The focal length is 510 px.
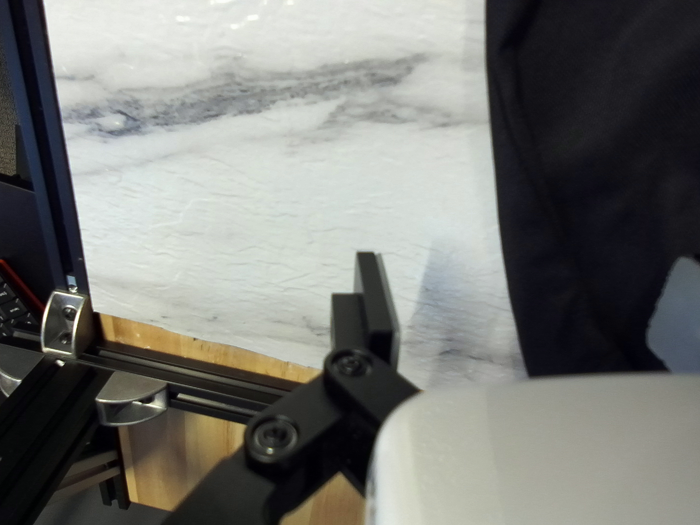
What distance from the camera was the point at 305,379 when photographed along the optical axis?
275 millimetres

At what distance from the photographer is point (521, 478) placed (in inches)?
2.67

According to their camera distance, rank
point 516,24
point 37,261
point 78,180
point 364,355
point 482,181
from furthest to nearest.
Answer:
1. point 37,261
2. point 78,180
3. point 482,181
4. point 516,24
5. point 364,355

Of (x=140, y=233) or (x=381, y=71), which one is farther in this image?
(x=140, y=233)

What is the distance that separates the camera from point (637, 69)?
16.8cm

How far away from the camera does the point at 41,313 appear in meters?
0.519

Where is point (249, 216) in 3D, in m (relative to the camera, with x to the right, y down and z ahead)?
(-0.043, -0.020, 0.215)

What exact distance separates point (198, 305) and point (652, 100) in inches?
7.83

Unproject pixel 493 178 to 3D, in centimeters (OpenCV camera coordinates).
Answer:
(5.3, -3.1, 19.5)

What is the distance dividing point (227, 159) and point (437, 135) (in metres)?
0.082

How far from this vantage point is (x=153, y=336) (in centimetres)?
27.1

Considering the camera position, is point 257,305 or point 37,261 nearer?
point 257,305

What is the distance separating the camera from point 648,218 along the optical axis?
0.194 m

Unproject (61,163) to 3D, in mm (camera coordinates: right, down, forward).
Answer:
(-128, -44, 219)

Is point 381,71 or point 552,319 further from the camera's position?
point 552,319

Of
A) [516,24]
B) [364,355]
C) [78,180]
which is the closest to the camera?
[364,355]

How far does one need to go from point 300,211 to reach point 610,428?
15.4 centimetres

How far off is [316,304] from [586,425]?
0.168m

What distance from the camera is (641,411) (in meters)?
0.078

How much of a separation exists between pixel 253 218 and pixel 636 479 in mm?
173

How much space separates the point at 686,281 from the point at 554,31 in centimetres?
8.4

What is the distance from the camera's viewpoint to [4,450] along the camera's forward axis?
215 mm

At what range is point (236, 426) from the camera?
30.3cm
